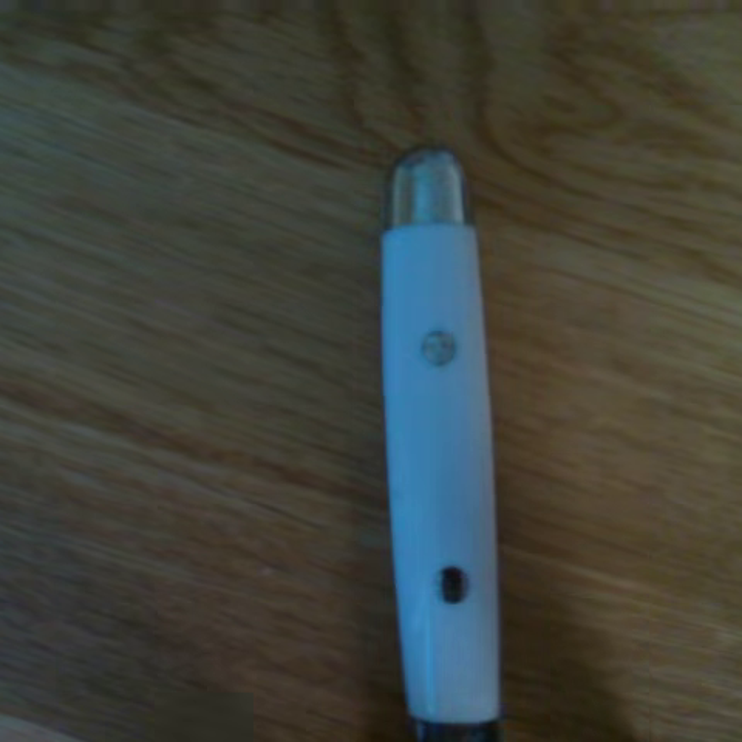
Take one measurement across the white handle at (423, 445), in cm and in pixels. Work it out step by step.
Physical size ≈ 1.6 cm
Edges: (385, 447), (491, 443)
Size in the image = √((491 − 385)² + (447 − 443)²) = 106 px
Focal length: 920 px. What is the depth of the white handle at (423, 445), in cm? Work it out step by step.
Depth = focal length × physical size ÷ size in the image = 920 × 1.6 ÷ 106 = 13.9 cm
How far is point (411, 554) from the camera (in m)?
0.14
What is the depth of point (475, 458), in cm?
13.8
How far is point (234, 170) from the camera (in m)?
0.16
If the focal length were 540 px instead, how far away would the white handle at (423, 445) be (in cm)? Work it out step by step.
Depth = focal length × physical size ÷ size in the image = 540 × 1.6 ÷ 106 = 8.2 cm
